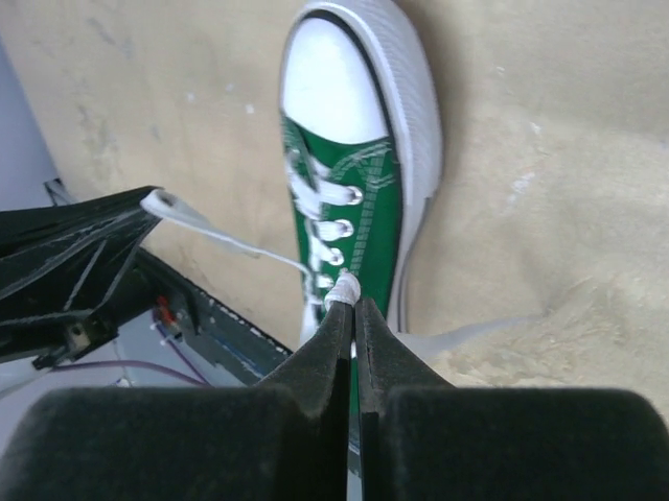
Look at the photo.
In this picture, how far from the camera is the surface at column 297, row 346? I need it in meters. 0.423 meters
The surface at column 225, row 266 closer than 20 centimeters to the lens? no
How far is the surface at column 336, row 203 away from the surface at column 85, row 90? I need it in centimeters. 39.5 centimeters
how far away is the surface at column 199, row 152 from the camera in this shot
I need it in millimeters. 381 millimeters
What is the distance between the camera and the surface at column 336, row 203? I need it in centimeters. 21.3 centimeters
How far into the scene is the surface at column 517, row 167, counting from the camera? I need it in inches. 7.8 inches
